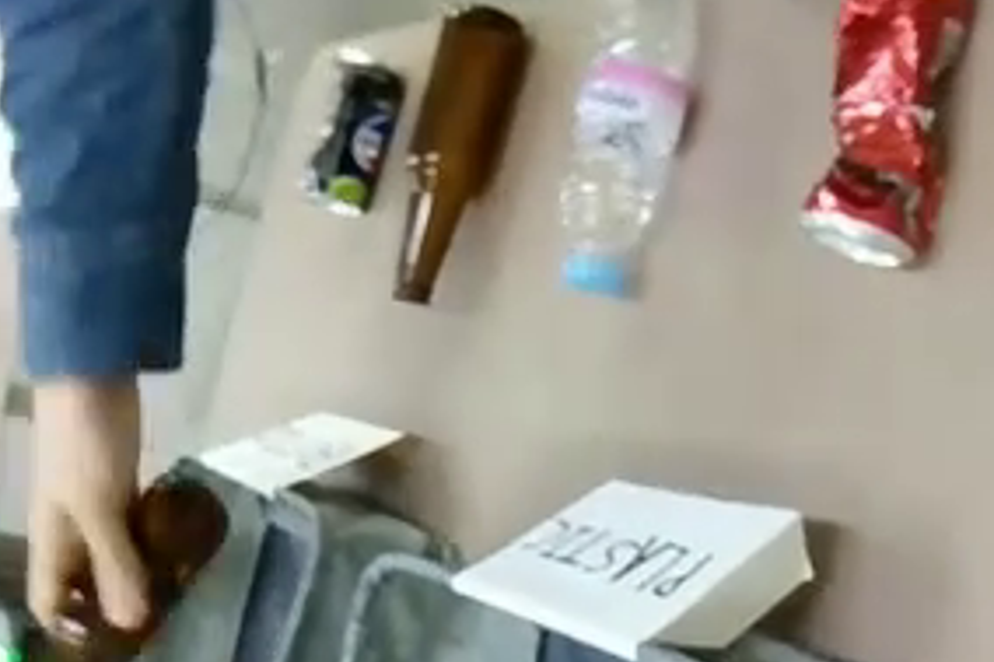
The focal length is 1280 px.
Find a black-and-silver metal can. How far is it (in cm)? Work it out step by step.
Location: (358, 134)
Edges: (332, 211), (376, 63)
Span in pixels = √((376 - 332)² + (211 - 63)²) = 154 px
Physical span ≈ 11.6 cm
Distance from the camera = focal length · physical span / span in pixels = 1280 · 11.6 / 154 = 96.4 cm
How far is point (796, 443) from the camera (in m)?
0.56
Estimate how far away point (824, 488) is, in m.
0.54
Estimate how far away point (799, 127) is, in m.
0.59
